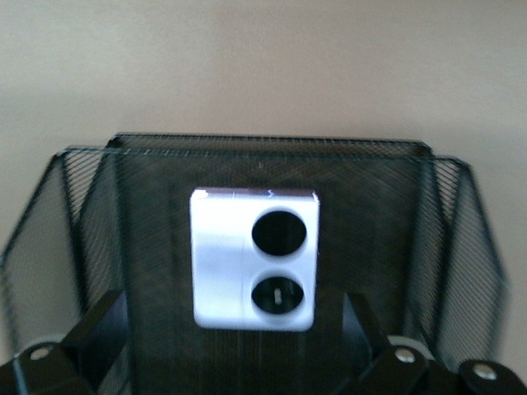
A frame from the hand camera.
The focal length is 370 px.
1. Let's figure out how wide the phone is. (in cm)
Approx. 7.5 cm.
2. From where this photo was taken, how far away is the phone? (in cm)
Approx. 21.9 cm.
